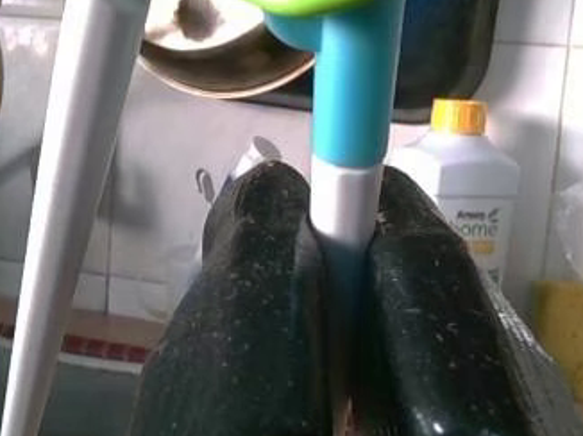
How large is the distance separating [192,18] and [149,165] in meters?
0.16

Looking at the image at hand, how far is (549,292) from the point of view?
22.69 inches

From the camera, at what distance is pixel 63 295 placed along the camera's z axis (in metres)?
0.09

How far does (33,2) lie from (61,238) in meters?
0.64

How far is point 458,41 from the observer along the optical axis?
1.776ft

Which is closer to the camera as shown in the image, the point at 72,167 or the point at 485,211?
the point at 72,167

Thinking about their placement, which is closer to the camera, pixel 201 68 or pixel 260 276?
pixel 260 276

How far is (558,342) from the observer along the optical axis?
57.8cm

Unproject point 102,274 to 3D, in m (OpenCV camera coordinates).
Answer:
(-0.180, 0.052, 0.684)

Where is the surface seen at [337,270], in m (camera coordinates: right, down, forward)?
(0.005, 0.005, 0.078)

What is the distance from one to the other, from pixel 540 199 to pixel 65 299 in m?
0.56

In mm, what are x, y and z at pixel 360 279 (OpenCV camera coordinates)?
(7, 6, 79)

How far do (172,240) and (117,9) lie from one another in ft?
1.98

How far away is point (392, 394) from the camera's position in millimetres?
63

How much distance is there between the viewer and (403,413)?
61mm

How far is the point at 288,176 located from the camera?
9.0cm

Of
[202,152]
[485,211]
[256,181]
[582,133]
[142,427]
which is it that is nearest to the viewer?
[142,427]

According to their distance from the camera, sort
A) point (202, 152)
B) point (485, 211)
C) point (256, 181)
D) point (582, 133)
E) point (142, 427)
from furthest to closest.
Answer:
point (202, 152)
point (582, 133)
point (485, 211)
point (256, 181)
point (142, 427)

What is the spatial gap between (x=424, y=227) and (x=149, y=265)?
0.61 meters

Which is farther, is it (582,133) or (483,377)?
(582,133)

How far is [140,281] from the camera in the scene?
67.7 cm

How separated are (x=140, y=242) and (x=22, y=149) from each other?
0.480 ft

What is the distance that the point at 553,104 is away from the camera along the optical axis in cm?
57.9
